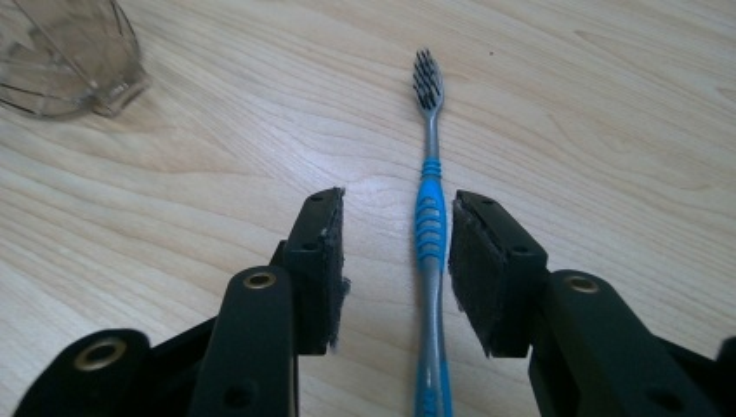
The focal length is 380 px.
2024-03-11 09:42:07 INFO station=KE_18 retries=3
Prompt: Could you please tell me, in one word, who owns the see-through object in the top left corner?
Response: Unknown

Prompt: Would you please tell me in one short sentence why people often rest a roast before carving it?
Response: Resting helps the meat keep more of its juices when it is cut.

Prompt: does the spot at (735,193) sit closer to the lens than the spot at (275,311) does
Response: Nope

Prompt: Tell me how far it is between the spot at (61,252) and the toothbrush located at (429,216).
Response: 15.1 cm

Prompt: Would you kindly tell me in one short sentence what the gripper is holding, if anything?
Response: The gripper isn't holding anything.

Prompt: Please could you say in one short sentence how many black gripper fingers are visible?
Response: There are two black gripper fingers.

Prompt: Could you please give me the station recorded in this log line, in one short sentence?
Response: The station recorded is KE_18.

